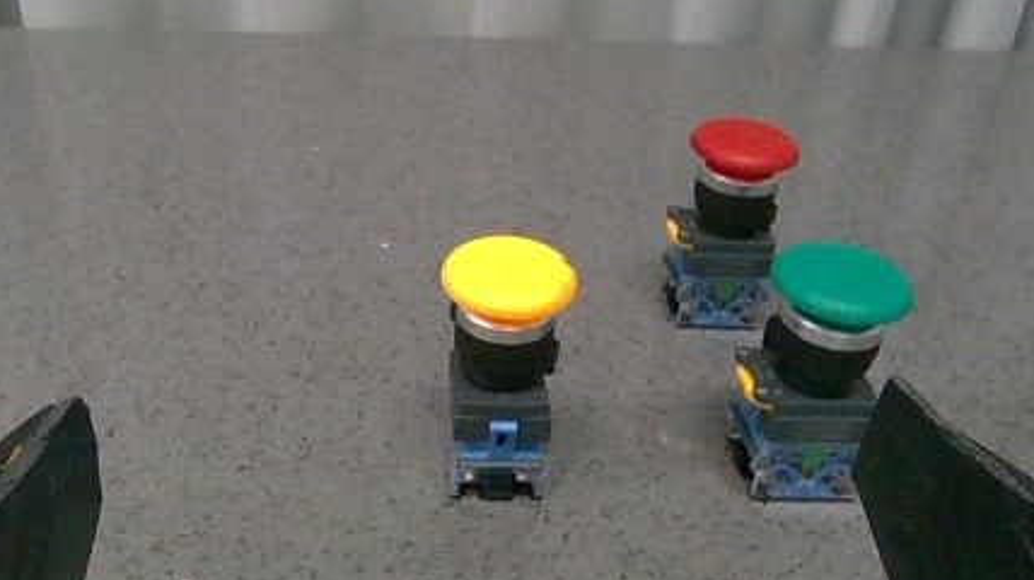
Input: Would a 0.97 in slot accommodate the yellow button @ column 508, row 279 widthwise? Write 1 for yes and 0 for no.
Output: 0
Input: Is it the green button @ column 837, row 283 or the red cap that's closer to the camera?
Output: the green button
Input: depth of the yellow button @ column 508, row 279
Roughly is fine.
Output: 11 in
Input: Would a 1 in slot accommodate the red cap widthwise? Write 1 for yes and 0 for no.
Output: 0
